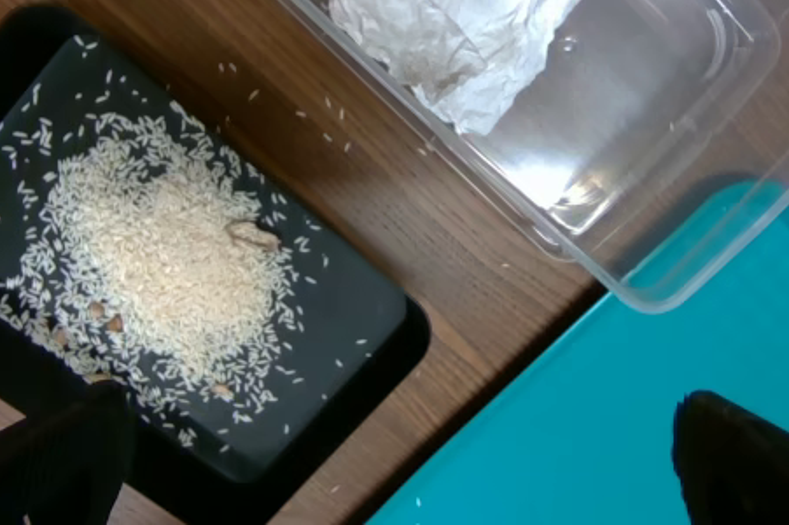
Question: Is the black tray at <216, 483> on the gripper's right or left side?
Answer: Left.

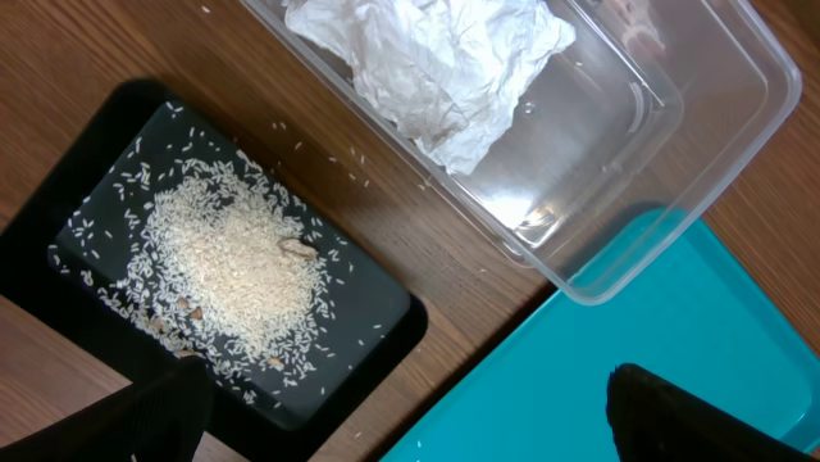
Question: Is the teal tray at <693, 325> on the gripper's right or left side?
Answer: Right.

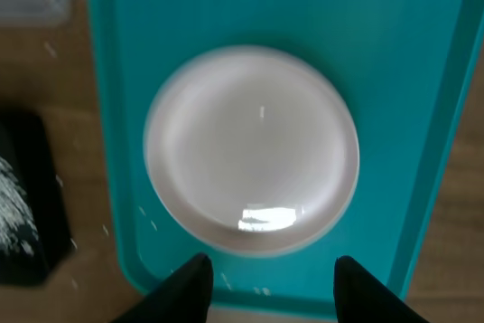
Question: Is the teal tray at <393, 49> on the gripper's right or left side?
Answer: Right.

